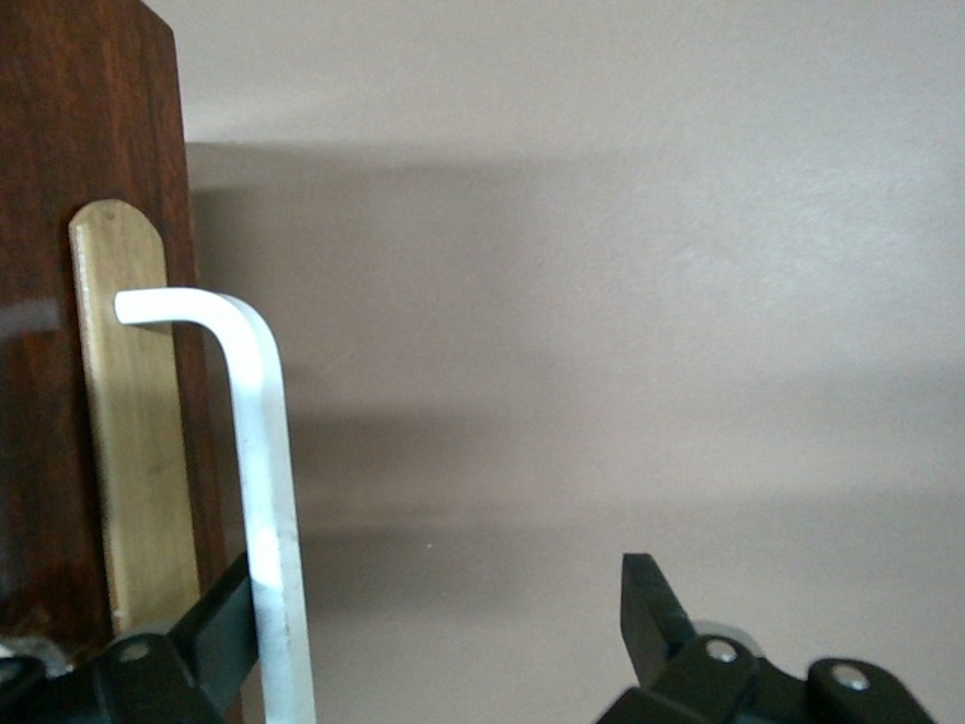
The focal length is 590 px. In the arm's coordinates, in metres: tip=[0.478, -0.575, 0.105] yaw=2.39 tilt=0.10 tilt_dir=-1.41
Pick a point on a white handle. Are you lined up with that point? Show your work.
White handle: at (238, 328)
Where the gripper would land: (485, 494)
Offset right in the image ≈ -0.042 m
Offset up in the image ≈ 0.073 m
Image right, in the arm's axes = (cos(yaw), sin(yaw)) = (cos(2.39), sin(2.39)) = (-0.731, 0.683)
Image up, in the arm's axes = (-sin(yaw), cos(yaw)) = (-0.683, -0.731)
Move = offset right × image right + offset up × image up = -0.042 × (-0.731, 0.683) + 0.073 × (-0.683, -0.731) = (-0.019, -0.082) m
Goal = tip + move = (0.478, -0.575) + (-0.019, -0.082) = (0.459, -0.657) m
Distance to move = √((-0.019)² + (-0.082)²) = 0.084 m
Lined up (within 0.02 m)? 0.084 ≥ 0.02, so no
